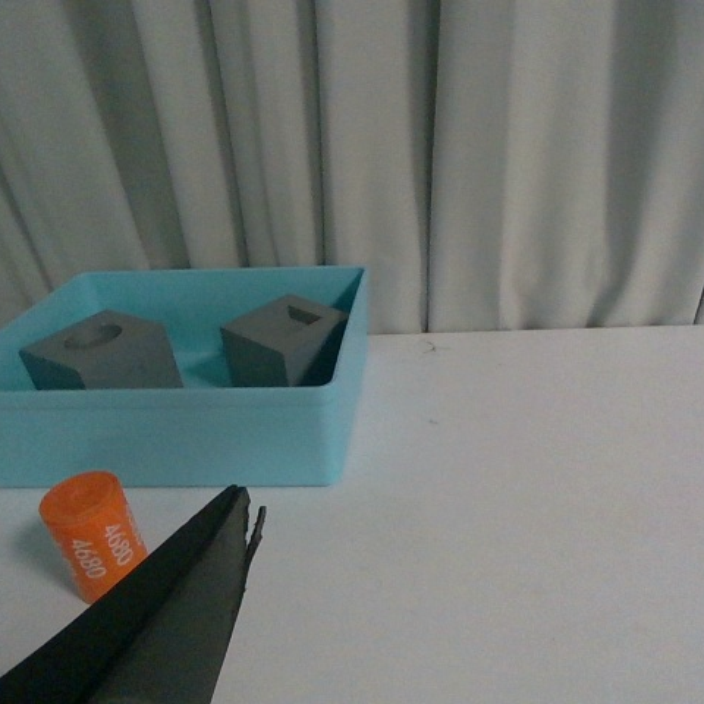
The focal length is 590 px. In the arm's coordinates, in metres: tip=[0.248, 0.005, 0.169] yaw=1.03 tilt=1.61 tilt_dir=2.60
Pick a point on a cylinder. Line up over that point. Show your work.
Cylinder: pixel (93, 533)
Spot straight below the gripper: below the picture
Offset right in the picture ≈ -0.212 m
Offset up in the picture ≈ 0.188 m
Picture right, in the arm's axes = (cos(yaw), sin(yaw)) = (cos(1.03), sin(1.03)) = (0.515, 0.857)
Picture up, in the arm's axes = (-sin(yaw), cos(yaw)) = (-0.857, 0.515)
Move = offset right * picture right + offset up * picture up = -0.212 * (0.515, 0.857) + 0.188 * (-0.857, 0.515) = (-0.270, -0.085) m
Target = tip + move = (0.248, 0.005) + (-0.270, -0.085) = (-0.022, -0.080) m
Distance to move = sqrt((-0.270)^2 + (-0.085)^2) = 0.283 m
Already lined up (within 0.02 m)? 0.283 >= 0.02, so no
